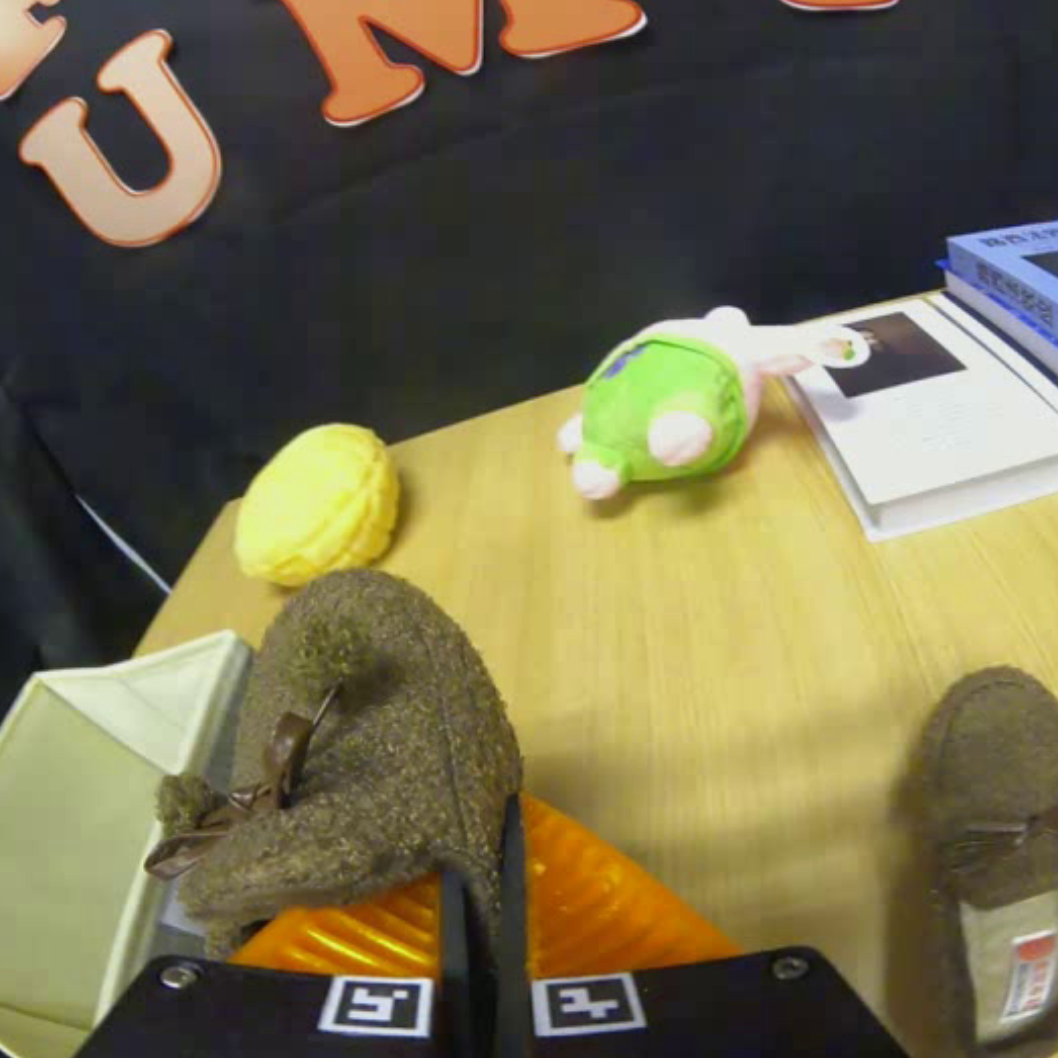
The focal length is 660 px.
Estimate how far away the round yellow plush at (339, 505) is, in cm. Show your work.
Physical span ≈ 13.6 cm
Opposite edges: (241, 505), (397, 505)
Span in the image = 397 − 241 = 156 px
Depth = focal length × physical span ÷ span in the image = 660 × 13.6 ÷ 156 = 57.5 cm
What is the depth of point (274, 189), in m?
0.63
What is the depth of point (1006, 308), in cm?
36.6
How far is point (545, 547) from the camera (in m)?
0.49
